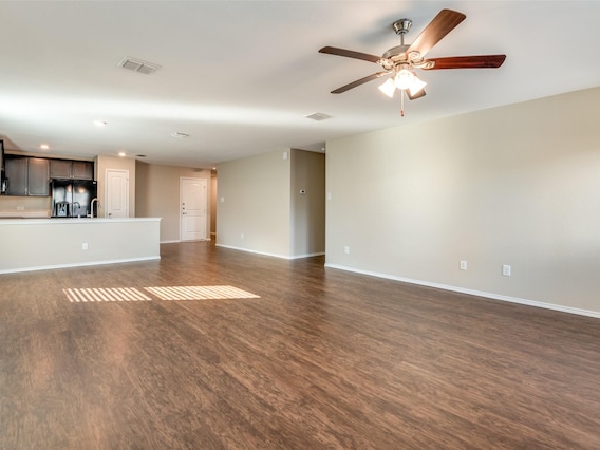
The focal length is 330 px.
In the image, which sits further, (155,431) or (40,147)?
(40,147)

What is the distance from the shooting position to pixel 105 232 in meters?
6.35

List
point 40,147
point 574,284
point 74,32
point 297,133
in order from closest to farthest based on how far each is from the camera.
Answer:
point 74,32, point 574,284, point 297,133, point 40,147

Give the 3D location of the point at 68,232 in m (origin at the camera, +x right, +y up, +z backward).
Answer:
(-4.24, -0.14, -5.96)

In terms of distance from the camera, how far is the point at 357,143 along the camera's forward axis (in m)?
5.74

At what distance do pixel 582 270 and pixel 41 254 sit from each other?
7913 mm

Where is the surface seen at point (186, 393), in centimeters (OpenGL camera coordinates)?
(-68, -102, -196)

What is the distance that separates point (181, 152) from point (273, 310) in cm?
537

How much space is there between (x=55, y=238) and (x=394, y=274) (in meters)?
5.96

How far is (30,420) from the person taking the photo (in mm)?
1687

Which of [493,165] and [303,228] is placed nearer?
[493,165]

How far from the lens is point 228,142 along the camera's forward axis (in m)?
6.33

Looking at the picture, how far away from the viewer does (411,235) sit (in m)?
5.02

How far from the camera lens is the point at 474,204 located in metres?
4.37

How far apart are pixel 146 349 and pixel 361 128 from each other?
4.32 m

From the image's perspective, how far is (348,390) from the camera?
2.03 meters

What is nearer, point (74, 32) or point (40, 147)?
point (74, 32)

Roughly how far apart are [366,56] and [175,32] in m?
1.41

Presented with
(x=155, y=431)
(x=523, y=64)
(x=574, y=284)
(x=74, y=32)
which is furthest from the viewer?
(x=574, y=284)

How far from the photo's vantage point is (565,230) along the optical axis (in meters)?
3.68

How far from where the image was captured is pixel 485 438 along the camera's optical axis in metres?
1.61

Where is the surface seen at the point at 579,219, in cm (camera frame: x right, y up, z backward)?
(309, 6, -360)

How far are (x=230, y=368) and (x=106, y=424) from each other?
0.80m
